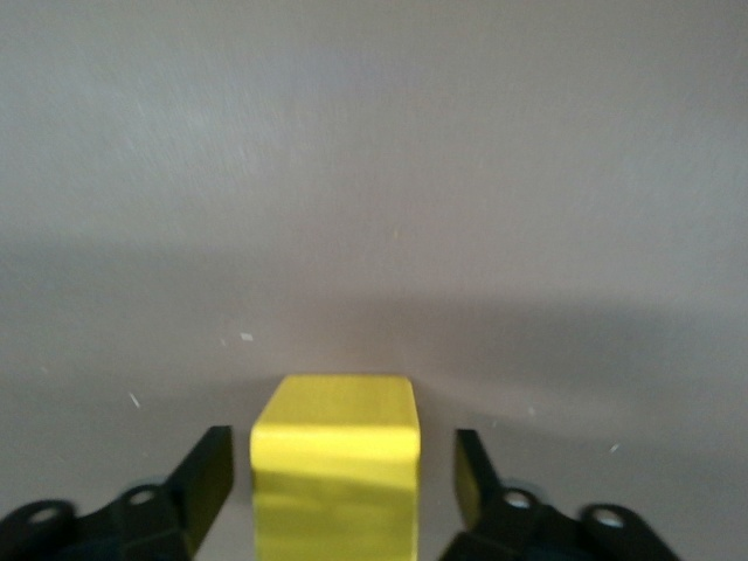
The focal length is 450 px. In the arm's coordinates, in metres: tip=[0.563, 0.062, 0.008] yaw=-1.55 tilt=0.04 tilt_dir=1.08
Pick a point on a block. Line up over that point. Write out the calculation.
Block: at (336, 468)
Where the gripper would land: (347, 446)
Offset right in the image ≈ 0.000 m
Offset up in the image ≈ 0.010 m, after correcting for the viewing angle (in raw pixels, the point is below the landing spot)
Image right, in the arm's axes = (cos(yaw), sin(yaw)) = (cos(-1.55), sin(-1.55)) = (0.021, -1.000)
Image up, in the arm's axes = (-sin(yaw), cos(yaw)) = (1.000, 0.021)
Move = offset right × image right + offset up × image up = 0.000 × (0.021, -1.000) + 0.010 × (1.000, 0.021) = (0.010, 0.000) m
Goal = tip + move = (0.563, 0.062) + (0.010, 0.000) = (0.573, 0.062) m
Length of the move = √(0.010² + 0.000²) = 0.010 m
Lined up before moving (within 0.02 m)? 0.010 < 0.02, so yes
